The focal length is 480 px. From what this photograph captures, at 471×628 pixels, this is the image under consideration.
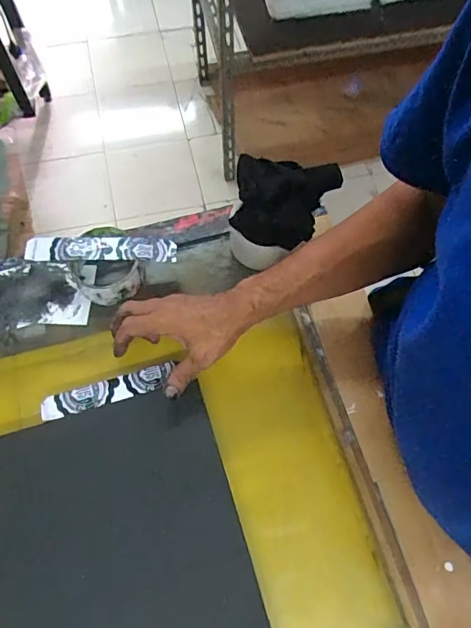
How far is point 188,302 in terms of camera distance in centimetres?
51.5

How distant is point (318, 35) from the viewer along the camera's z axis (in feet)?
4.214

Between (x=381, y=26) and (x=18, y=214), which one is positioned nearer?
(x=381, y=26)

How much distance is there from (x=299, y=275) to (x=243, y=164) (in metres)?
0.176

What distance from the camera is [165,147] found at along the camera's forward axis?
1572 mm

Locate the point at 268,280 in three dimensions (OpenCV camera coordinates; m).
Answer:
(0.034, -0.035, 0.499)

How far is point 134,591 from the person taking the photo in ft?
1.510

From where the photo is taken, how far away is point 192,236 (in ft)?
2.015

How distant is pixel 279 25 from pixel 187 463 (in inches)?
47.35

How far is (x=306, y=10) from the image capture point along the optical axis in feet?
4.171

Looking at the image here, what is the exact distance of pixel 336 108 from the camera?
5.523 ft

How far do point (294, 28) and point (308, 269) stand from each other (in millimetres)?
1054

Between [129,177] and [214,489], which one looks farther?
[129,177]

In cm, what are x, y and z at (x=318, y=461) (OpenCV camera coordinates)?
(9.6, 17.2, 55.8)

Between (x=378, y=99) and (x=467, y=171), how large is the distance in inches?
64.34

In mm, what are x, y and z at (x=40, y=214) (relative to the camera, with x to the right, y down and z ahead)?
(-613, -312, 1509)

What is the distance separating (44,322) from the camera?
56.0 cm

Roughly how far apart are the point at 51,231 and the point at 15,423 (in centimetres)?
109.8

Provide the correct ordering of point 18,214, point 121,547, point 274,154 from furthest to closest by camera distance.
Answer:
point 274,154, point 18,214, point 121,547

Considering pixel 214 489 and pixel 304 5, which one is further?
pixel 304 5

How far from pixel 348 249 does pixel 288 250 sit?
10.0 cm

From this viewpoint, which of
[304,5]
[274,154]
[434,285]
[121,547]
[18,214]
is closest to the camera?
[434,285]

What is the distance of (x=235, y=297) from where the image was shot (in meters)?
0.503
